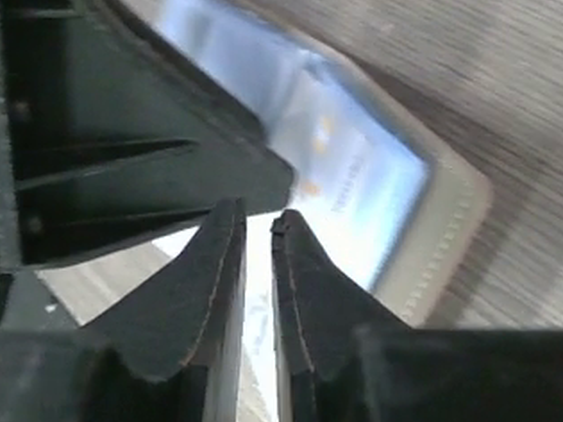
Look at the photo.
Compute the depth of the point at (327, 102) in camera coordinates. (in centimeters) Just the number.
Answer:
20.8
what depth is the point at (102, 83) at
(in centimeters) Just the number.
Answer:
16.4
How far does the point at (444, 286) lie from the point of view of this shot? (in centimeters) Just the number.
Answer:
21.1
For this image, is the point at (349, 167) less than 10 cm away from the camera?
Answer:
no
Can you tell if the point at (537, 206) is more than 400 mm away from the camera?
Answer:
no
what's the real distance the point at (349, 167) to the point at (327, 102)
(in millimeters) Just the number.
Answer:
20
